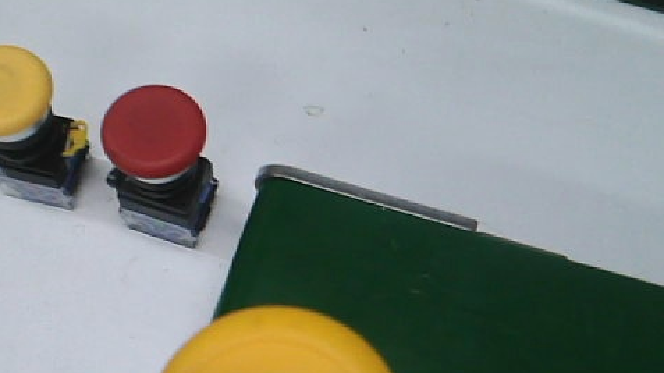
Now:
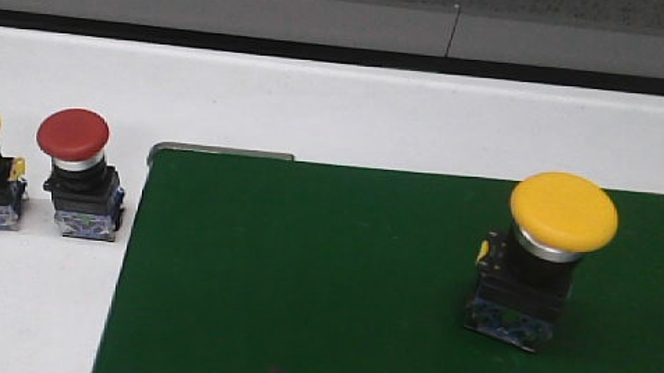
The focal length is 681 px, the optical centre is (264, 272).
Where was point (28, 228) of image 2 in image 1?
[85, 207]
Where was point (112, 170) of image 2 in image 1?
[204, 164]
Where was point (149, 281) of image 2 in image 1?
out of view
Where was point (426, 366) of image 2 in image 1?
out of view
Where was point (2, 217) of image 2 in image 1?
[52, 195]
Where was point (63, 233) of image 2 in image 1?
[129, 224]
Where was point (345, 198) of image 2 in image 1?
[543, 315]
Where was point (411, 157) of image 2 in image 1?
[631, 174]
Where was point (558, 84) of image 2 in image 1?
out of view
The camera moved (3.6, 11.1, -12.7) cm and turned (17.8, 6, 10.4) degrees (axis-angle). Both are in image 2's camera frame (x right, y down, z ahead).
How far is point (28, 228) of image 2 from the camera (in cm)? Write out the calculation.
Same point in image 1: (85, 207)
Lens distortion: small
Without the rotation = (85, 207) rotated by (-17.8, -6, -10.4) degrees = (11, 464)
Disparity in y = 464 - 228 = 236 px
Pixels from centre = 464 - 272 = 192 px
Depth = (focal length × move down - pixels from centre × move ahead) / disparity = (681 × 11.1 - 192 × (-12.7)) / 236 = (7559.1 - (-2438.4)) / 236 = 9997.5 / 236 = 42.4 cm
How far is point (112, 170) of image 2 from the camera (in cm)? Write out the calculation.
Same point in image 1: (204, 164)
Lens distortion: small
Without the rotation = (204, 164) rotated by (-17.8, -6, -10.4) degrees = (131, 396)
Disparity in y = 396 - 170 = 226 px
Pixels from centre = 396 - 272 = 124 px
Depth = (focal length × move down - pixels from centre × move ahead) / disparity = (681 × 11.1 - 124 × (-12.7)) / 226 = (7559.1 - (-1574.8)) / 226 = 9133.9 / 226 = 40.4 cm
